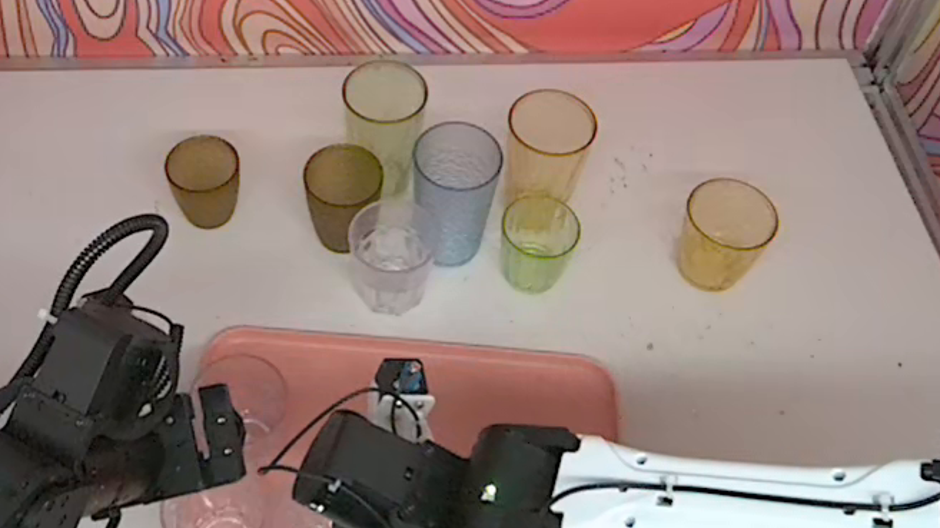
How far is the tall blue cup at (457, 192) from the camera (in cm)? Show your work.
Edge pixels: (457, 118), (457, 266)
Real size ≈ 15.0 cm
Apparent size = 266 - 118 = 148 px
Focal length ≈ 1050 px
Distance from the camera = focal length × real size / apparent size = 1050 × 15.0 / 148 = 106.4 cm
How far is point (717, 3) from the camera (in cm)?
122.4
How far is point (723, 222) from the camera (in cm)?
99.2
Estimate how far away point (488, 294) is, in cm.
104.2
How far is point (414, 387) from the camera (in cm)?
74.5
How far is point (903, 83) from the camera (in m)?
1.260
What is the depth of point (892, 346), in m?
1.002
